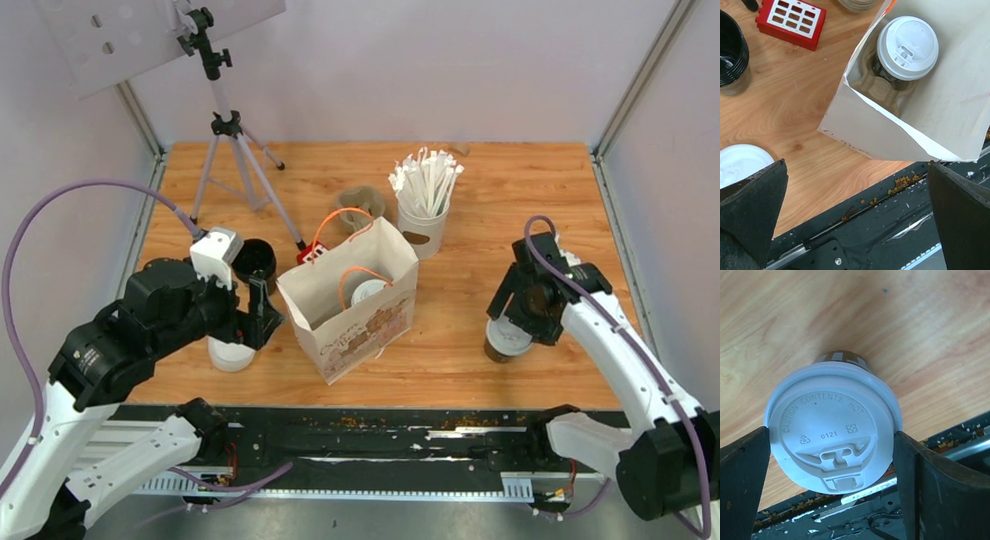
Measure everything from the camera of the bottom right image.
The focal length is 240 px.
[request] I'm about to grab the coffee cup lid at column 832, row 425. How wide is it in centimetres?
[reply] 8 cm
